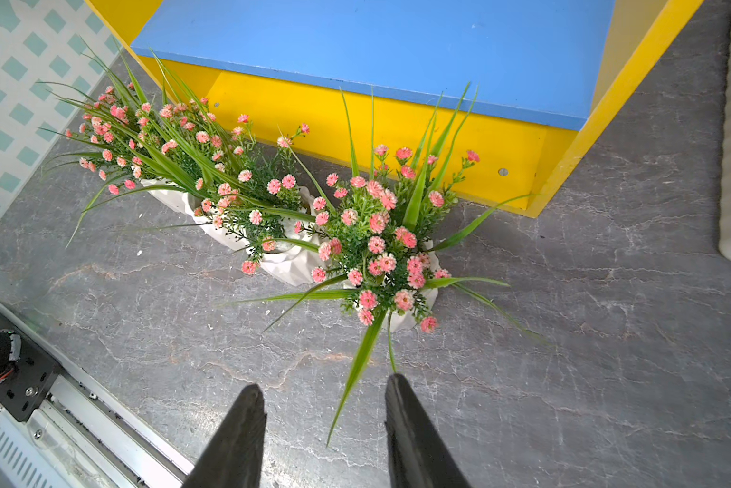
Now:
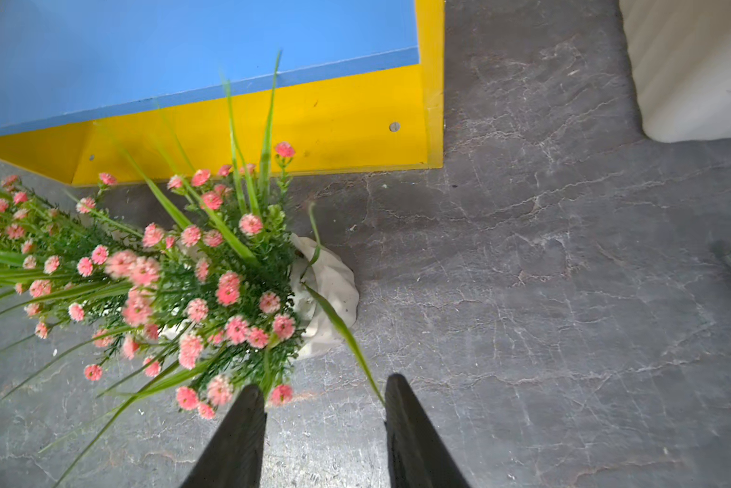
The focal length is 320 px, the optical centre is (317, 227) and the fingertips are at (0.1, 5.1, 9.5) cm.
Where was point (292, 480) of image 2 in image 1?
[338, 424]
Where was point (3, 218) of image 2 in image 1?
[200, 127]
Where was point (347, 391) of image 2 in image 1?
[405, 368]
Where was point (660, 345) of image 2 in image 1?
[690, 418]
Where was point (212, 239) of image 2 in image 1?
[387, 201]
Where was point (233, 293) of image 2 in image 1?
[412, 241]
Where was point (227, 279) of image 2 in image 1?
[403, 232]
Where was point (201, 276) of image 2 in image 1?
[375, 224]
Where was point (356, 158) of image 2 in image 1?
[462, 186]
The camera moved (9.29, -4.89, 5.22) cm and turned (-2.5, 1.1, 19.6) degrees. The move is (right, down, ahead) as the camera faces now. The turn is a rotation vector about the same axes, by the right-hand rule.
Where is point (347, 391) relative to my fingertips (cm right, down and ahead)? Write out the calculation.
Same point in image 1: (405, 368)
Lens distortion: small
Corrected for the turn = (405, 368) rotated by (2.5, -1.1, -19.6) degrees = (436, 316)
Disparity in x = 436 − 347 = 89 px
Pixels from centre = 436 − 317 = 119 px
Depth = (focal length × move right − pixels from centre × move ahead) / disparity = (320 × 9.29 − 119 × 5.22) / 89 = (2972.8 − 621.18) / 89 = 2351.62 / 89 = 26.4 cm
Right of the camera ≈ 2.5 cm
Down from the camera ≈ 12.6 cm
From the fingertips = (right, down, depth) − fingertips = (2.5, 12.6, 26.4) − (0.1, 5.1, 9.5) = (2.4, 7.5, 16.9) cm
Between the fingers? no
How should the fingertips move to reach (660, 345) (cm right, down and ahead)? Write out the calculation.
Same point in image 1: (690, 418)
Lens distortion: small, but non-square pixels can throw off triangulation
Depth ≈ 20.8 cm
Right of the camera ≈ 22.4 cm
Down from the camera ≈ 7.2 cm
From the fingertips = (right, down, depth) − fingertips = (22.4, 7.2, 20.8) − (0.1, 5.1, 9.5) = (22.3, 2.1, 11.3) cm
Between the fingers? no
